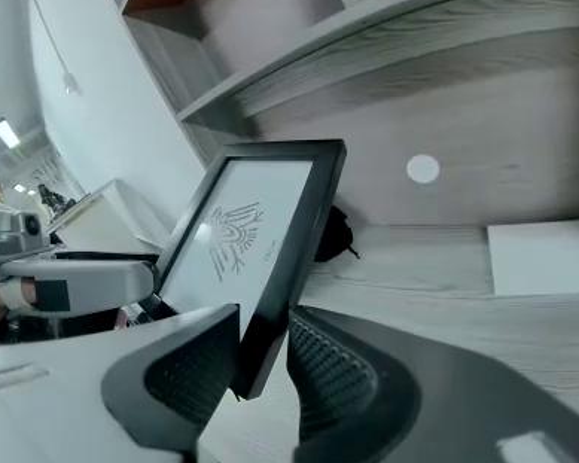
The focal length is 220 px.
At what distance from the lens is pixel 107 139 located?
2.936 ft

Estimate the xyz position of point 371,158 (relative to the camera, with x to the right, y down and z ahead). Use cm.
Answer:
(13.4, -11.5, 34.3)

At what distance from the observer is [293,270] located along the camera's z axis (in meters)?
0.123

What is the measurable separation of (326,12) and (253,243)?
31.2cm

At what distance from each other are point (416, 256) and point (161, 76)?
0.504 meters

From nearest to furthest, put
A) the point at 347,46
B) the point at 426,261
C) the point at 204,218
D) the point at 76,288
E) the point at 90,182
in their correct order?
the point at 76,288, the point at 204,218, the point at 347,46, the point at 426,261, the point at 90,182

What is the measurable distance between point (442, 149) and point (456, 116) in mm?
51

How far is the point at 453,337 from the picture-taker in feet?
0.763

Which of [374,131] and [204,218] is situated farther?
[374,131]

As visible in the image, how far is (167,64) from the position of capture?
0.909 feet

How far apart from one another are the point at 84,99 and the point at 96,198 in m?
0.547

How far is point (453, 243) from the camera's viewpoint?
323 mm

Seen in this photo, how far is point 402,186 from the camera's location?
0.352 m

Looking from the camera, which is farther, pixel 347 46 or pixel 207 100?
pixel 207 100

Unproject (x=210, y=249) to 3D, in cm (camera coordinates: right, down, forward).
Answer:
(-5.2, 1.3, 14.5)

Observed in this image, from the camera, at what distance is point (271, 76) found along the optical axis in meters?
0.301

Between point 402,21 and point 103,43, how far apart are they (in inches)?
33.06

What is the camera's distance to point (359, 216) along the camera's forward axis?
1.445 feet

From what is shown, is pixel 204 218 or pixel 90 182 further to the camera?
pixel 90 182

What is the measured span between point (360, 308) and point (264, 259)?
242mm

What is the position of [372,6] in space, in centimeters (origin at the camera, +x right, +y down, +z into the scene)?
(6.7, -16.3, 11.4)

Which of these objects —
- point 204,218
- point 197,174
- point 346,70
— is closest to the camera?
point 204,218

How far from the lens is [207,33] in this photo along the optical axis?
0.298 meters
